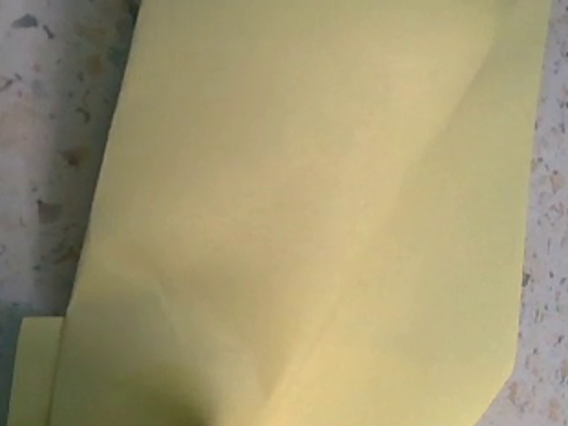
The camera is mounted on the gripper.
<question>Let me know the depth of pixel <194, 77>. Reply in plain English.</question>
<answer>I'd say 0.088 meters.</answer>
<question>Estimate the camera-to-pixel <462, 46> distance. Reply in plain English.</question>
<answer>The camera is 0.130 meters from pixel <462, 46>.</answer>
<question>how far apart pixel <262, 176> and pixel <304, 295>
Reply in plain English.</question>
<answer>~0.019 meters</answer>
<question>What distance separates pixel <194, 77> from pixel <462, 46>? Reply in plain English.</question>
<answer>Estimated: 0.061 meters.</answer>
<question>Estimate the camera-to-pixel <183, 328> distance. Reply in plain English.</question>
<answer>Maybe 0.089 meters.</answer>
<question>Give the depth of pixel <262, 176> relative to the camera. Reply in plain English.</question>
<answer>0.094 meters from the camera.</answer>
